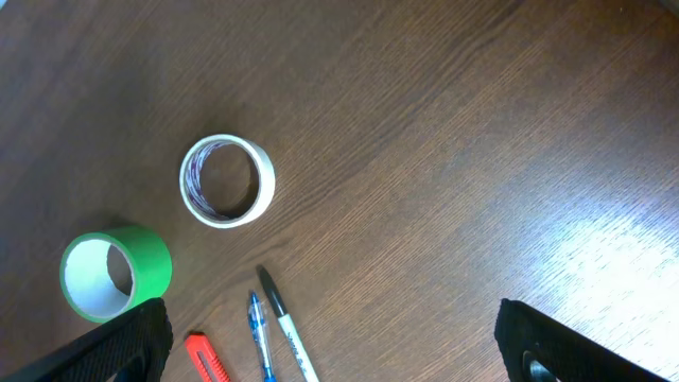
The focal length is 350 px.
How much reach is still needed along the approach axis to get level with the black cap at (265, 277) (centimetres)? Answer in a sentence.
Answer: Only counting the approach direction, the black cap at (265, 277) is forward of the fingertip plane by 20.9 centimetres.
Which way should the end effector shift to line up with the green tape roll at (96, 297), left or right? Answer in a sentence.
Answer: The green tape roll at (96, 297) is positioned to the gripper's left.
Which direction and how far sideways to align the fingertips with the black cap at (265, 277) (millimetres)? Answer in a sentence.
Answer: Centering the tool tip on the black cap at (265, 277) calls for a sideways translation of 73 millimetres left.
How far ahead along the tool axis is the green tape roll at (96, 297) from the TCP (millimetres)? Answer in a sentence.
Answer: Only counting the approach direction, the green tape roll at (96, 297) is forward of the fingertip plane by 204 millimetres.
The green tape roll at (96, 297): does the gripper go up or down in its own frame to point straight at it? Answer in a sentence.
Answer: For pointing at the green tape roll at (96, 297), the required vertical shift in the end effector's frame is down.
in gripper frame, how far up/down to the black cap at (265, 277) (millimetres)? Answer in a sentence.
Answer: The gripper's vertical error to the black cap at (265, 277), expressed in its own frame, is 155 millimetres down.
